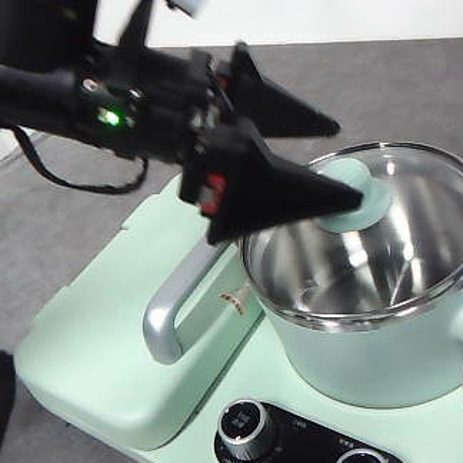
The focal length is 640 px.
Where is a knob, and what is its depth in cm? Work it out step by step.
Pixel: (246, 425)
Edges: (230, 403), (262, 456)
Size in pixels = sqrt((262 - 230)^2 + (456 - 403)^2) = 62 px
Physical size ≈ 3.8 cm
Distance = focal length * physical size / size in pixels = 640 * 3.8 / 62 = 39.2 cm
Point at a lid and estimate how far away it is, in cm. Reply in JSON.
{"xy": [426, 220], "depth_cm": 39.3}
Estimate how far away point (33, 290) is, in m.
0.71
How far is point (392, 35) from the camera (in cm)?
85.5
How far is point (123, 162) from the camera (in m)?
0.86
